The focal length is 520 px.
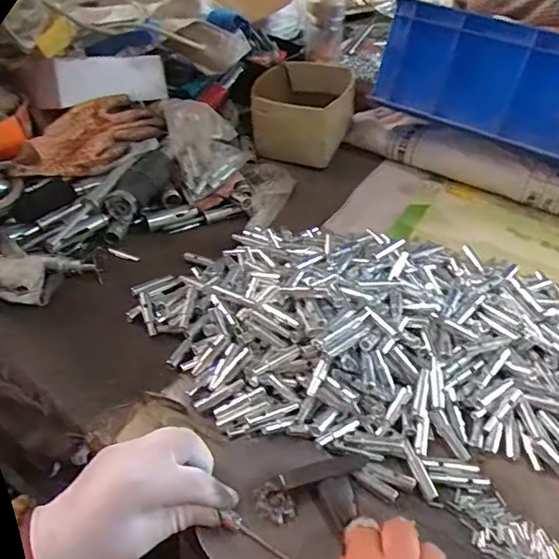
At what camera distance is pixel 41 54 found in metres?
0.680

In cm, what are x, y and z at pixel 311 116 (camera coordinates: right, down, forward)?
(4.6, -23.3, 74.6)

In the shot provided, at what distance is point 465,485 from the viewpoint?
45.2 centimetres

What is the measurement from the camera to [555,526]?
17.07 inches

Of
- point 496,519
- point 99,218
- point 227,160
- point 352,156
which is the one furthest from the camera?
point 352,156

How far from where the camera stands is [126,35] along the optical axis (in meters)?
0.695

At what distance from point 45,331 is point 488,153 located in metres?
0.653

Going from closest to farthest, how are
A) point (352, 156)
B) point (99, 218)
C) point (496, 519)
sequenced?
1. point (496, 519)
2. point (99, 218)
3. point (352, 156)

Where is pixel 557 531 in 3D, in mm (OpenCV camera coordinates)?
(228, 207, 431)

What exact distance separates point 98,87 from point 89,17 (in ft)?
0.337

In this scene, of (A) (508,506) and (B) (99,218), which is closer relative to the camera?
(A) (508,506)

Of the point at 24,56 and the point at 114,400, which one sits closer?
the point at 114,400

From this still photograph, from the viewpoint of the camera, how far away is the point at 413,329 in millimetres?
534

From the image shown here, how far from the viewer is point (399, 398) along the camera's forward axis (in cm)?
48.6

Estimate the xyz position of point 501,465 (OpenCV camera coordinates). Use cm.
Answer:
(19.9, 16.6, 46.9)

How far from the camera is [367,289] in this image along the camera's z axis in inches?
21.87

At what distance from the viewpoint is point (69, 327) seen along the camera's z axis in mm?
571

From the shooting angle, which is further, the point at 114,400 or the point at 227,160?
the point at 227,160

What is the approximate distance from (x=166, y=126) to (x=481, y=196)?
47.7 centimetres

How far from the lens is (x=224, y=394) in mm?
492

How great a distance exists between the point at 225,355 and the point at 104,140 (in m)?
0.358

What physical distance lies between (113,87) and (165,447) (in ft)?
1.771

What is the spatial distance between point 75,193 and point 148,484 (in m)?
0.426
